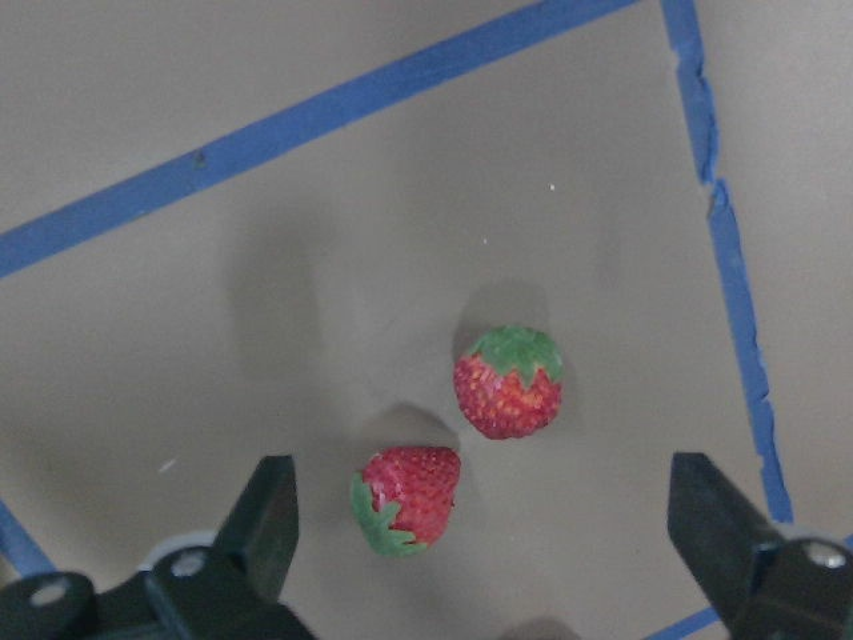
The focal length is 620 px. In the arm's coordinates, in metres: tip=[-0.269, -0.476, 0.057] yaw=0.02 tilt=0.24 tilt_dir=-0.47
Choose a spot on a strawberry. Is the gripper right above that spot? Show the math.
Strawberry: pixel (401, 496)
Spot straight below the gripper: (447, 398)
Error right in the picture ≈ -0.018 m
Error up in the picture ≈ -0.015 m
Picture right, in the arm's axes = (cos(yaw), sin(yaw)) = (cos(0.02), sin(0.02)) = (1.000, 0.020)
Picture up, in the arm's axes = (-sin(yaw), cos(yaw)) = (-0.020, 1.000)
Move = error right * picture right + error up * picture up = -0.018 * (1.000, 0.020) + (-0.015) * (-0.020, 1.000) = (-0.018, -0.015) m
Target = tip + move = (-0.269, -0.476) + (-0.018, -0.015) = (-0.287, -0.491) m
Distance to move = sqrt((-0.018)^2 + (-0.015)^2) = 0.023 m
Lined up (within 0.02 m)? 0.023 >= 0.02, so no
